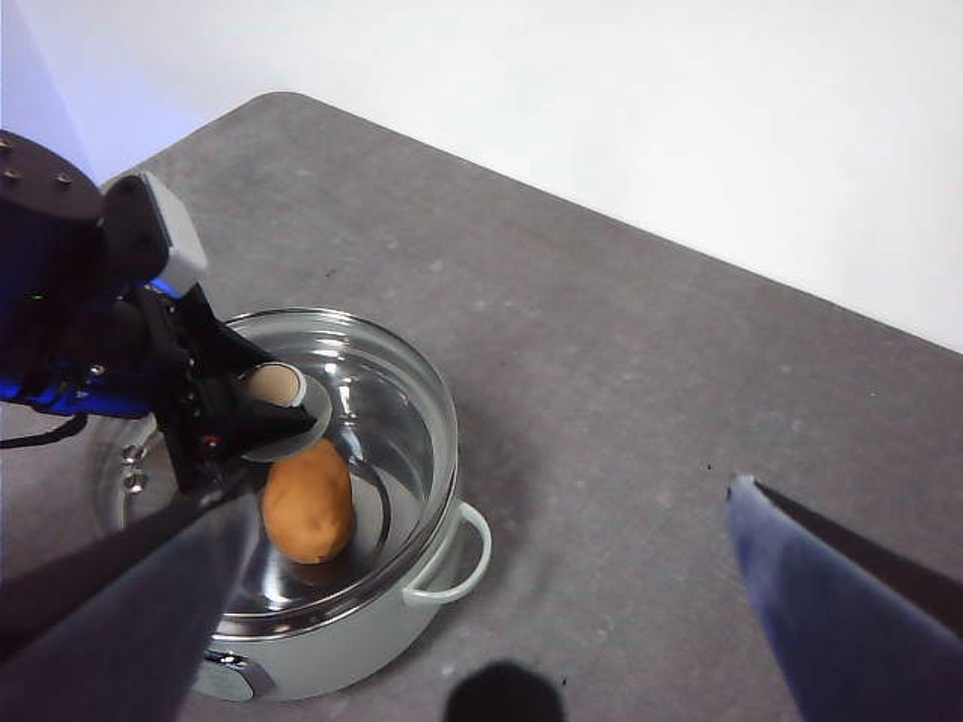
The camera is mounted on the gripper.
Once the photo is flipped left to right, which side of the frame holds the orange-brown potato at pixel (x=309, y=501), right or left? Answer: right
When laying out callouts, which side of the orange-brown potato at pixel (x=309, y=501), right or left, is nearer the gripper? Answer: right
